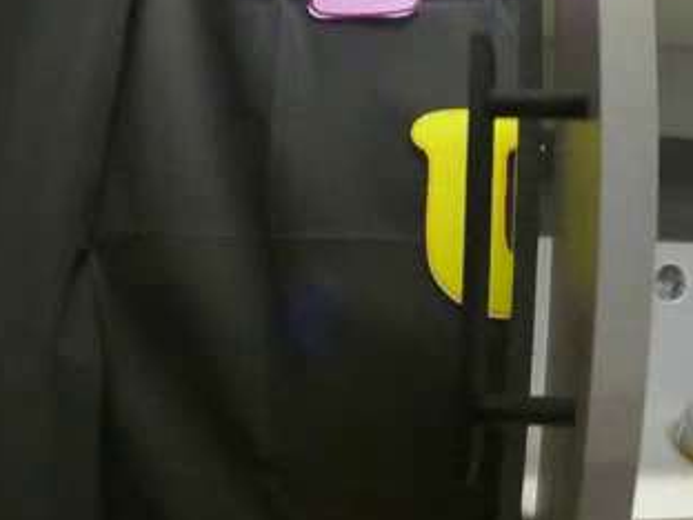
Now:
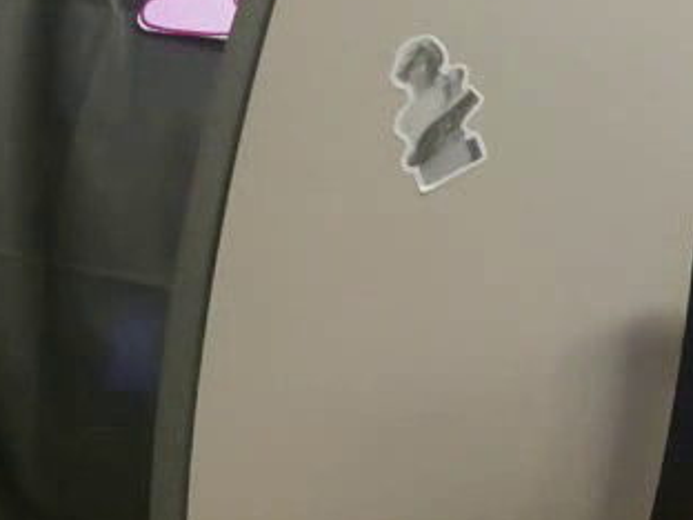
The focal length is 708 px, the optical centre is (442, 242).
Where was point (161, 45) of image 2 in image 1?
[338, 29]
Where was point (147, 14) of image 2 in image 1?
[317, 3]
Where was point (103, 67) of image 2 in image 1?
[285, 56]
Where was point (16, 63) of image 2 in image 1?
[194, 64]
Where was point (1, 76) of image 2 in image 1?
[182, 78]
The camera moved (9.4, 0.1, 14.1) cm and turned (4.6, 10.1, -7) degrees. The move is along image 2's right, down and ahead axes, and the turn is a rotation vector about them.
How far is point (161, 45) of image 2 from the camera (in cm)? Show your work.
In image 1: (338, 29)
Lens distortion: too large to triangulate
Estimated depth ≈ 109.3 cm
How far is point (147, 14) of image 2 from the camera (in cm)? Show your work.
In image 1: (317, 3)
Lens distortion: too large to triangulate
Estimated depth ≈ 106.9 cm
